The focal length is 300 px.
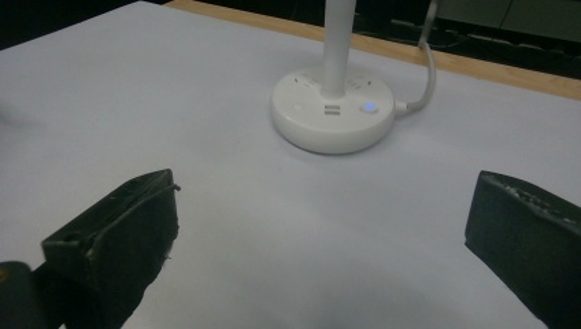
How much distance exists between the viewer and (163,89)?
1.142ft

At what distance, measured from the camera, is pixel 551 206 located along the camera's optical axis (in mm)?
67

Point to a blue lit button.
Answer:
(369, 108)

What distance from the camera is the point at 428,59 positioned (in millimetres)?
381

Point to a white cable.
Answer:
[432,76]

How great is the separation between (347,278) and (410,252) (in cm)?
4.8

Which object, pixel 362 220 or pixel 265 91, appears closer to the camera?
pixel 362 220

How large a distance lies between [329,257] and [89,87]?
34.5 cm

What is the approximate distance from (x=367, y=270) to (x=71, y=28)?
57.3cm

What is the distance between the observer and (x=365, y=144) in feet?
0.846

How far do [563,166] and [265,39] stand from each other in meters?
0.381

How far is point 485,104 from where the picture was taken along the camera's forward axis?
318 millimetres

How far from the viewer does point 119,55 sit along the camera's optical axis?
41.1 cm

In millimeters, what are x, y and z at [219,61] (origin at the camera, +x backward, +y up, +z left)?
(-397, 138, 94)

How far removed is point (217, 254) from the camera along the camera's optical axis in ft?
0.662

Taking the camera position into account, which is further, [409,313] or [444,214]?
[444,214]

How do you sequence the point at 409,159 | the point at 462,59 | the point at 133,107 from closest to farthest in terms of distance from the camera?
the point at 409,159 → the point at 133,107 → the point at 462,59

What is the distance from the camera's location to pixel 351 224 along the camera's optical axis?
0.710 feet

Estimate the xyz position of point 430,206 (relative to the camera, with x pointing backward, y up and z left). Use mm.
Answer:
(-226, -32, -107)
